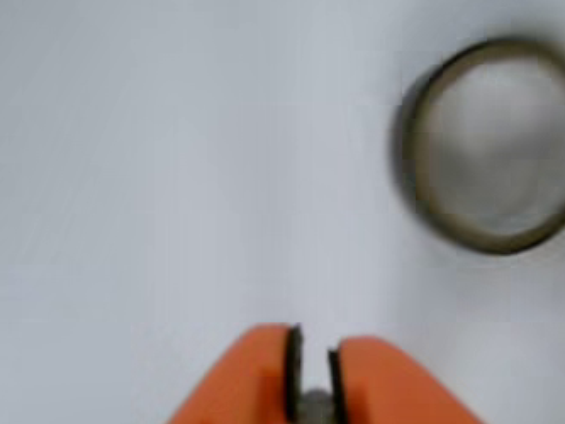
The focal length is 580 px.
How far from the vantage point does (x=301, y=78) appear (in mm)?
139

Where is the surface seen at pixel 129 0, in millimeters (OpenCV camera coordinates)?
(-34, -48, 135)

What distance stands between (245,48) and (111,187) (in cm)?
4.5

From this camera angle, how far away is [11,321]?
146 millimetres

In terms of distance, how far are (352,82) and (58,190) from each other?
73 mm

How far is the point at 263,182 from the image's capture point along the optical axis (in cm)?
14.3

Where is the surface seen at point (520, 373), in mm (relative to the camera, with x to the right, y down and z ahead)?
(65, 45, 153)

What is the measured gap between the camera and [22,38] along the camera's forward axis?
0.137 m

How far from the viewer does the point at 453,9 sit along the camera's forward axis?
0.449ft

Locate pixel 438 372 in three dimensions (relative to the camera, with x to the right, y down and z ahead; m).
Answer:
(0.042, 0.043, 0.151)

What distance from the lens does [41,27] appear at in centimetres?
13.6

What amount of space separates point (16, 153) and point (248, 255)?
0.186 ft

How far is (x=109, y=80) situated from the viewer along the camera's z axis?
138mm

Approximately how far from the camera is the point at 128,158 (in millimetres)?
141

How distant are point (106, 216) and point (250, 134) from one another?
3.8cm

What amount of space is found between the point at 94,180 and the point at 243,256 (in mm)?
38

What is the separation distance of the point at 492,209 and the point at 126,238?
0.090 meters

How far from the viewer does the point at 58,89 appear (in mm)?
139
